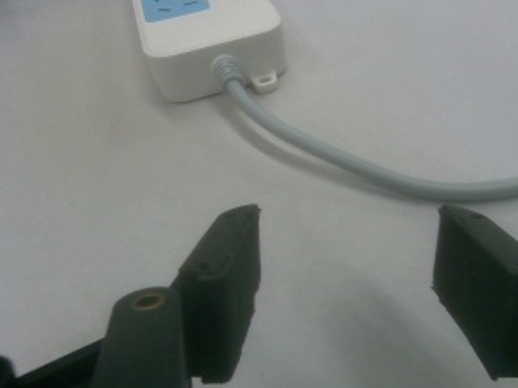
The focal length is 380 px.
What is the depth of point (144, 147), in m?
0.181
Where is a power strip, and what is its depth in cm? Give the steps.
Location: (192, 30)
Opposite edges: (144, 50), (284, 50)
Size in the image = 284 − 144 = 140 px
Physical size ≈ 6.8 cm
Distance = focal length × physical size ÷ size in the image = 380 × 6.8 ÷ 140 = 18.5 cm
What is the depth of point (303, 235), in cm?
15.0
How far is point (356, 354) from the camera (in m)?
0.124
